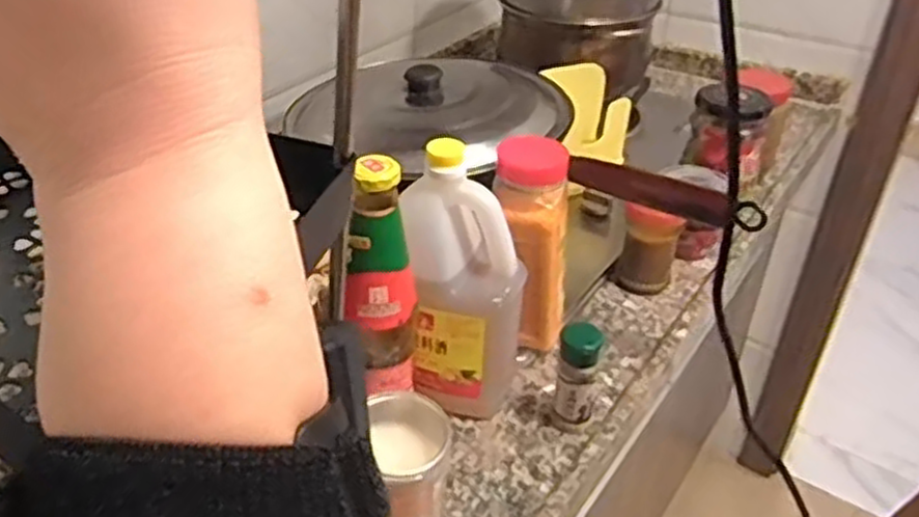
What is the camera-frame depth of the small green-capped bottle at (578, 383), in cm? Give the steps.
Opposite edges: (585, 321), (569, 431)
Real span parallel to the image plane: about 9.6 cm
Span in pixels = sqrt((585 - 569)^2 + (431 - 321)^2) = 111 px
Focal length: about 780 px
Distance from the camera = focal length * real span / span in pixels = 780 * 9.6 / 111 = 67.5 cm
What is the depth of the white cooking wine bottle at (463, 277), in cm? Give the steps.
Opposite edges: (452, 137), (475, 420)
Real span parallel to the image plane: about 24.5 cm
Span in pixels = sqrt((475 - 452)^2 + (420 - 137)^2) = 284 px
Distance from the camera = focal length * real span / span in pixels = 780 * 24.5 / 284 = 67.3 cm
